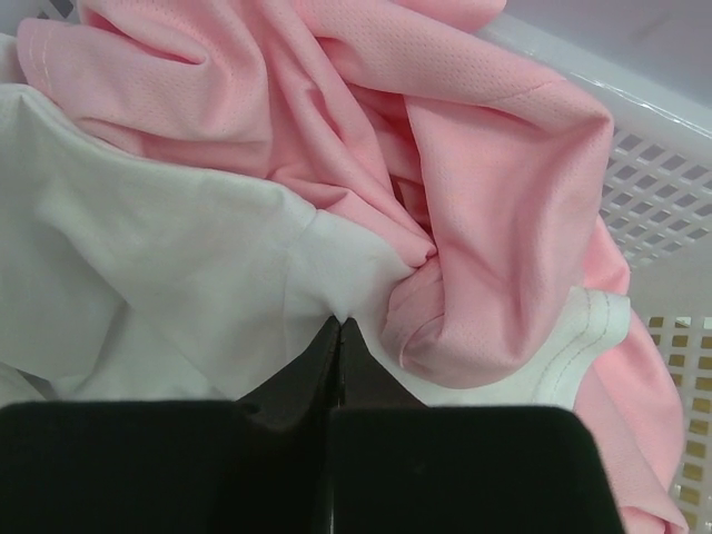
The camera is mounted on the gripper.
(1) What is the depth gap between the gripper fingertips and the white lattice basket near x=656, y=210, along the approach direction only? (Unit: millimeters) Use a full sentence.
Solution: The forward distance from the fingertips along the tool axis to the white lattice basket near x=656, y=210 is 69 millimeters.
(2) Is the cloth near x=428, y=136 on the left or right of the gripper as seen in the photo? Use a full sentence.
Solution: From the hand's current position, the cloth near x=428, y=136 is to the right.
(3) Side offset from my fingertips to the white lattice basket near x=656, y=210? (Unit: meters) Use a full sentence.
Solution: The horizontal offset in the image from the tool tip to the white lattice basket near x=656, y=210 is 0.145 meters to the right.
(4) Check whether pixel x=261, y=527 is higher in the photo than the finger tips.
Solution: No.
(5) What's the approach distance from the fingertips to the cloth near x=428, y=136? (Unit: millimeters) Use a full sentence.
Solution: Moving straight along its axis, the tool tip reaches the level of the cloth near x=428, y=136 after 35 millimeters.
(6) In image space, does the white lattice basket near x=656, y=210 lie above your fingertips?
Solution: Yes.
